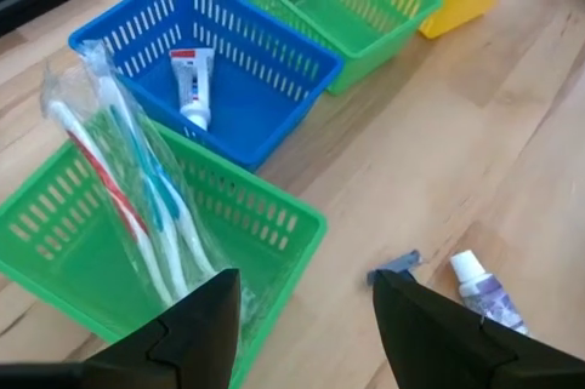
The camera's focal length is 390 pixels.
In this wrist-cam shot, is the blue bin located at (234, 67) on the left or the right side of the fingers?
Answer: I'm going with left.
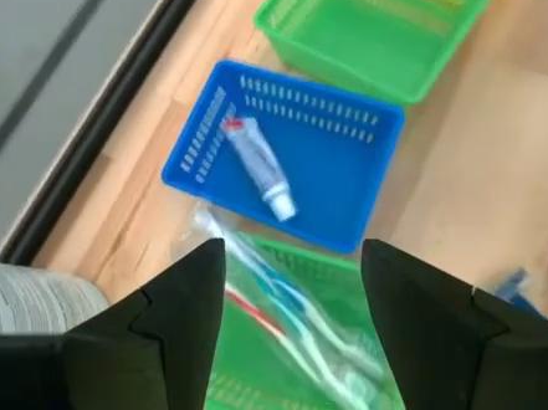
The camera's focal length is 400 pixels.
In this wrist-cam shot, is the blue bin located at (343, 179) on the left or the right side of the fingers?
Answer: I'm going with right.
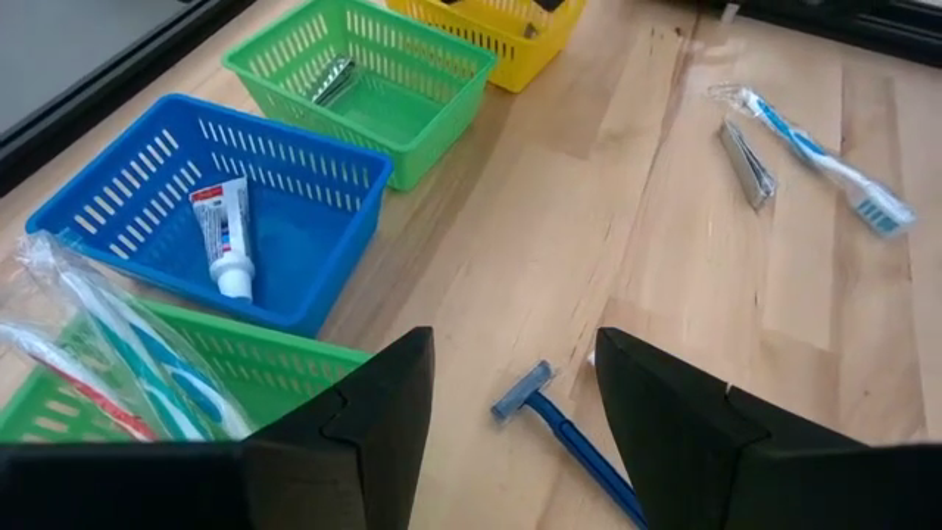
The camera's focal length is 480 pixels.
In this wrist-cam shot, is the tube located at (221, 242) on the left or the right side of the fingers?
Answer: I'm going with left.
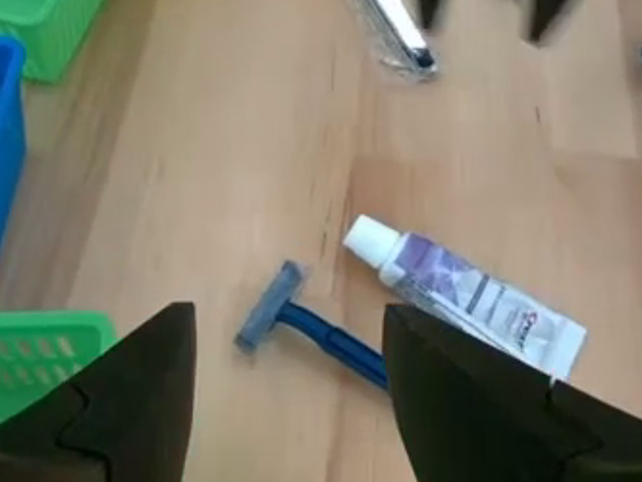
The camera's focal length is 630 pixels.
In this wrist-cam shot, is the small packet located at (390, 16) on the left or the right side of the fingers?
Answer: I'm going with right.
